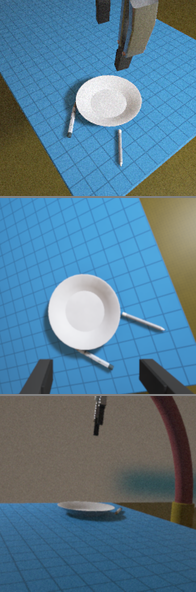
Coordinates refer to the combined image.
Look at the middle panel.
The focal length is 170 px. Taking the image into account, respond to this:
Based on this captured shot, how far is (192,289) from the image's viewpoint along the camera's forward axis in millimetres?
1032

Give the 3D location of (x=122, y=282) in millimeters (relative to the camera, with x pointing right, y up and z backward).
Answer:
(57, 32, -409)

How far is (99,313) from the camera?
414 millimetres

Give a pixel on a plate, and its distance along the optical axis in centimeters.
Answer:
(84, 311), 42.2 centimeters

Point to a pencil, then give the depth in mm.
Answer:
[96, 359], 404 mm

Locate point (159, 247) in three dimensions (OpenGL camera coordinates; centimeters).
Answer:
(36.6, 29.1, -107.8)

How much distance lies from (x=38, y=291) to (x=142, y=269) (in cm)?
27.5

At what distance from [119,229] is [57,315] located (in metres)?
0.26

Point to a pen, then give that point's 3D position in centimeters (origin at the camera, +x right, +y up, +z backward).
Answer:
(142, 321), at (9.6, -5.6, -38.9)

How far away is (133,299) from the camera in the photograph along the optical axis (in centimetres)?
40.3

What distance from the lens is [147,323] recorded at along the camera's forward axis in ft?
1.27

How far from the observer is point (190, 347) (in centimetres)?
37.5

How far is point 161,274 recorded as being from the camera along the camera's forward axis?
393 millimetres

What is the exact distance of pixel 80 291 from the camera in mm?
427

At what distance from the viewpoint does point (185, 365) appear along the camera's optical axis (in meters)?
0.38

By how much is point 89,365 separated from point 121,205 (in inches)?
15.61
